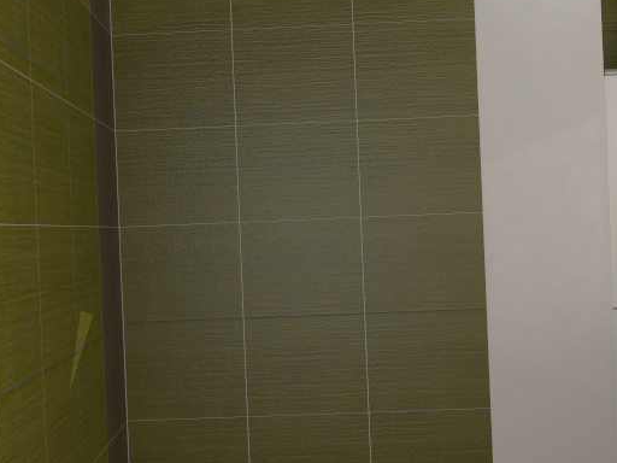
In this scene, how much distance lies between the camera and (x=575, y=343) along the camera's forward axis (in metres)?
4.64

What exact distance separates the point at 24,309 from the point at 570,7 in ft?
9.37

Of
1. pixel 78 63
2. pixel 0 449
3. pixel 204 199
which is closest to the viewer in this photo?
pixel 0 449

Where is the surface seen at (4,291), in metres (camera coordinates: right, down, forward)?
(-0.76, 0.15, 2.61)

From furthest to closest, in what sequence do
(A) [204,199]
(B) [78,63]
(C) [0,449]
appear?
(A) [204,199] > (B) [78,63] > (C) [0,449]

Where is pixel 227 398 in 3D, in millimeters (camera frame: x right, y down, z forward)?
(-352, 720, 4595)

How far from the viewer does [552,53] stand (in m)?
4.63

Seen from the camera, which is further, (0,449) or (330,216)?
(330,216)

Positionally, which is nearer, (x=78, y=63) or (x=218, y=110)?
(x=78, y=63)

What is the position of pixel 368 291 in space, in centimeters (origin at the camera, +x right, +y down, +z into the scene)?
(25, 26, 461)

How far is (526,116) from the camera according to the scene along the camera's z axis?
4.63m

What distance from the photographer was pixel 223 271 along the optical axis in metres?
4.59

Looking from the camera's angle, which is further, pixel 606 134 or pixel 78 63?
pixel 606 134

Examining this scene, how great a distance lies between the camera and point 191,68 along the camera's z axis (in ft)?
15.0

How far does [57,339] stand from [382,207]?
5.97 feet

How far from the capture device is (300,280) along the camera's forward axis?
4600mm

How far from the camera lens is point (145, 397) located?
180 inches

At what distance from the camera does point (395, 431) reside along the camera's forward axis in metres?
4.61

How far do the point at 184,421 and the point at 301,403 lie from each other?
510 millimetres

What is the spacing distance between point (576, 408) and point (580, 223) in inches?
31.0

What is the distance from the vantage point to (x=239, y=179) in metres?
4.59

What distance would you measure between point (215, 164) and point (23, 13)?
1.72 m

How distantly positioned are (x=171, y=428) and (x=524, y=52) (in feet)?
7.26
